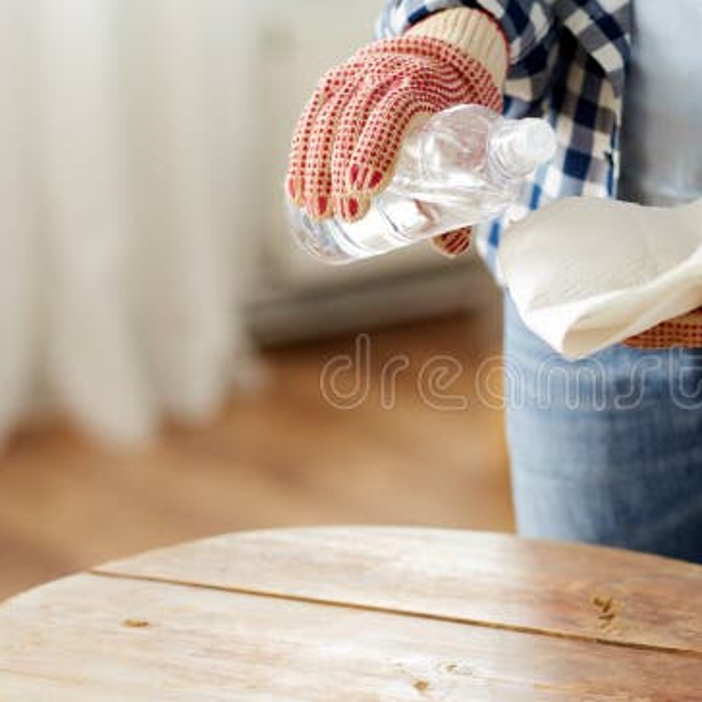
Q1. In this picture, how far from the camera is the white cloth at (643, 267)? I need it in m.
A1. 1.79 m

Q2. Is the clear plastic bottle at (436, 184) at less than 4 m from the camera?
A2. yes

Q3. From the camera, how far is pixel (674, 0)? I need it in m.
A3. 1.98 m

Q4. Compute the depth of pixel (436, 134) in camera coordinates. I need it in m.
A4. 1.84 m

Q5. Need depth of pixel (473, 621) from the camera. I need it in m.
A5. 1.89 m

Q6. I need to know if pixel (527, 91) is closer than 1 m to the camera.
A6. no

